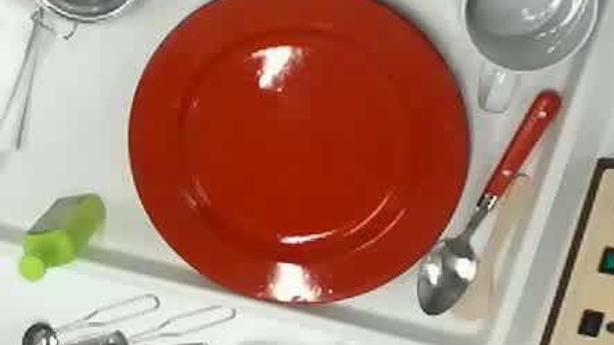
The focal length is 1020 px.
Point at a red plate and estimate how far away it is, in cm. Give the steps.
Pixel: (301, 140)
Endpoints: (129, 142), (467, 142)
Span in the image = 467 - 129 = 338 px
True span: about 25.6 cm
Distance from the camera = focal length * true span / span in the image = 1020 * 25.6 / 338 = 77.3 cm
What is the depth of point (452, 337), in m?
0.823
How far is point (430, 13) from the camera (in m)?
0.718
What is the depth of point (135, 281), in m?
0.854
